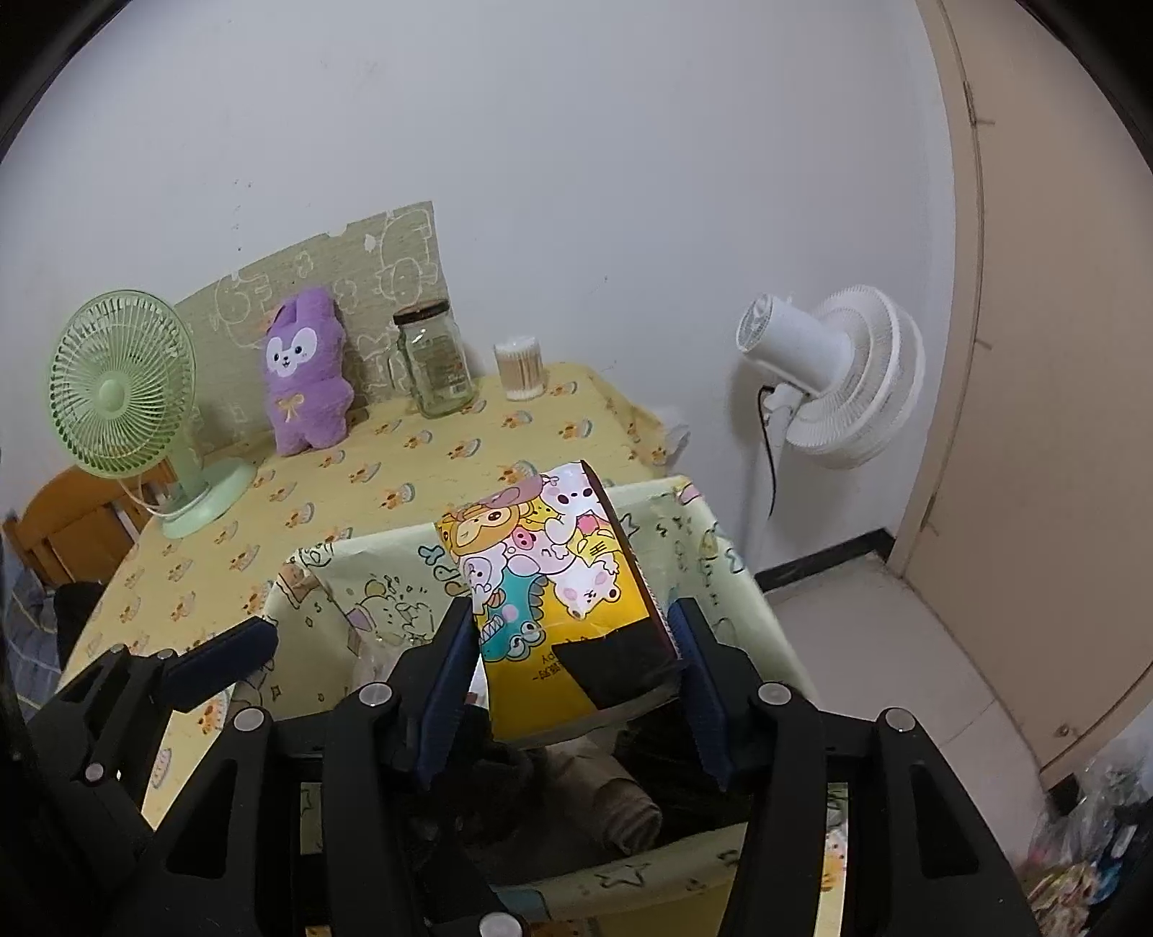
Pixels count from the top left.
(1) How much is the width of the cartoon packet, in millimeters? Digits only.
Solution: 43
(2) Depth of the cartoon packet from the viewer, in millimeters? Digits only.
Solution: 96
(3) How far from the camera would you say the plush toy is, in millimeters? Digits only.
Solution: 493
